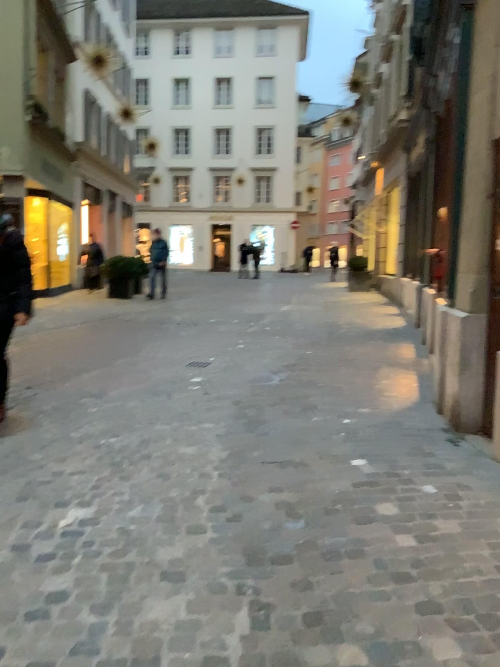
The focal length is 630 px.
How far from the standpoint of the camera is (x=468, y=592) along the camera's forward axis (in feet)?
7.33

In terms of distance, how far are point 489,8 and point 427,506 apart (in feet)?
9.52

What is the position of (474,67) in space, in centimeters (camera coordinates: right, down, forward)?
(141, -167, 389)

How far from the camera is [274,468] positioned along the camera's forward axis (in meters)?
3.51

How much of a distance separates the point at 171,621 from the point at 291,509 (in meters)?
0.98

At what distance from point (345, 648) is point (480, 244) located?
270 cm

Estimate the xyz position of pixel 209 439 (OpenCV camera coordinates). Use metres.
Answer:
(-0.26, 0.68, 4.06)

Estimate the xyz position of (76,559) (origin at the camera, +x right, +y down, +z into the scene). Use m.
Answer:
(-0.69, 0.90, 2.53)

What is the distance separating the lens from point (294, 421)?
4438 millimetres

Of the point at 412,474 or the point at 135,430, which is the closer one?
the point at 412,474

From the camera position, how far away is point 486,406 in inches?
148

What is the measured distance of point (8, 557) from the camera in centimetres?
258

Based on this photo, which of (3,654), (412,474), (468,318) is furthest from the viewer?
(468,318)

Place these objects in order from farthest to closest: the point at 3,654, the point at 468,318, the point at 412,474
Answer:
the point at 468,318 → the point at 412,474 → the point at 3,654

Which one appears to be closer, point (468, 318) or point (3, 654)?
point (3, 654)

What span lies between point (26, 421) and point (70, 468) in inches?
43.8

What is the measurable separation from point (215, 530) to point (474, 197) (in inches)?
102

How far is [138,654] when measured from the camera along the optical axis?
1.95 m

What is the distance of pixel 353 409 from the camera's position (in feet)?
15.4

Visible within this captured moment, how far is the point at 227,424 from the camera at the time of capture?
14.4ft

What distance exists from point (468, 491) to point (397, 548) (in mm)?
711

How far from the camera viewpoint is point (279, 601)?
2.22 m
